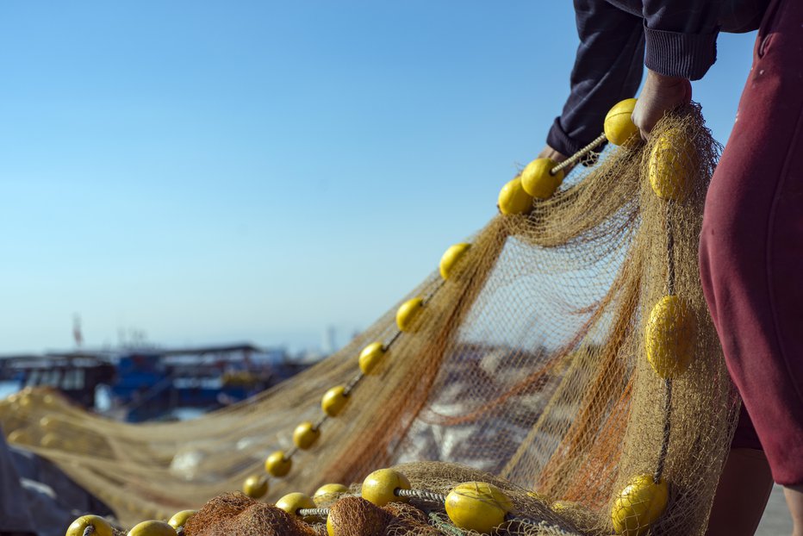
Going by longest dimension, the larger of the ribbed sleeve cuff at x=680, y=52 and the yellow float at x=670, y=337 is the yellow float.
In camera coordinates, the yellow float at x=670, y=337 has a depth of 1.53 m.
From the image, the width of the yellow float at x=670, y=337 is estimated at 0.07 m.
